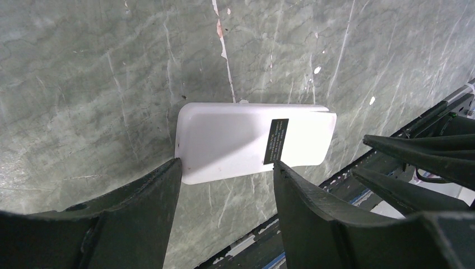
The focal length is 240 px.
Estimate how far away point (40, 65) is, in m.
0.110
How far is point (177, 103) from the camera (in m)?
0.152
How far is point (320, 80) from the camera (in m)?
0.213
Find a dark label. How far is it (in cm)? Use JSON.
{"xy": [279, 123], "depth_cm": 17.9}
